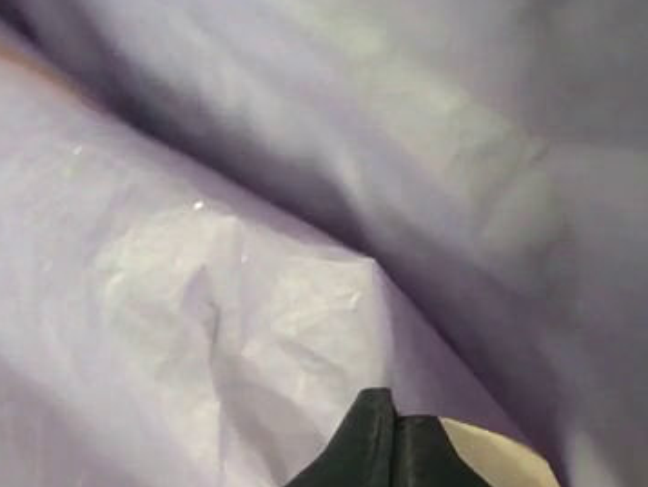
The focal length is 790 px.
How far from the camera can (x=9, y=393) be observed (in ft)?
0.776

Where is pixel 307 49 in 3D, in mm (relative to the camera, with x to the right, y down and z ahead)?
(-3, -39, 165)

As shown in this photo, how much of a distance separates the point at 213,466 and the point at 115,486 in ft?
0.151

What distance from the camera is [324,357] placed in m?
0.169

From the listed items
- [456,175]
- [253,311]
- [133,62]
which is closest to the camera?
[456,175]

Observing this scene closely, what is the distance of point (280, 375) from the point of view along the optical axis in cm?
17.6

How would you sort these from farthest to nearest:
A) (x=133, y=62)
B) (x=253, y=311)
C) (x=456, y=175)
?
(x=133, y=62), (x=253, y=311), (x=456, y=175)

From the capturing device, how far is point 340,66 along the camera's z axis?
160mm

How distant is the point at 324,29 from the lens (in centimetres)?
16.0

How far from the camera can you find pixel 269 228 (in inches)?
6.97

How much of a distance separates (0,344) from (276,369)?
3.99 inches

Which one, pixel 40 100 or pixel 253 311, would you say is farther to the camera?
pixel 40 100

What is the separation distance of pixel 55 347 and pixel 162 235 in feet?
0.171

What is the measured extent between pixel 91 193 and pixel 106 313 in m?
0.030

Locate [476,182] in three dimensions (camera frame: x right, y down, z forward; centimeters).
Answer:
(2.8, -1.1, 14.4)

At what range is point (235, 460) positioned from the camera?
0.183 m

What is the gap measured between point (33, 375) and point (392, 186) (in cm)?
13.0

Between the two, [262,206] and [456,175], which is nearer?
[456,175]

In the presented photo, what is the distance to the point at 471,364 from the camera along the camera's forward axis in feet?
0.520

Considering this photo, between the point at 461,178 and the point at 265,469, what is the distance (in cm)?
8.2

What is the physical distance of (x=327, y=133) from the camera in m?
0.168

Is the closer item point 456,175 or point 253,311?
point 456,175

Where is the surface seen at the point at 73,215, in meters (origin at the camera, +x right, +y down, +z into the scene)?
(-0.063, -0.007, 0.209)
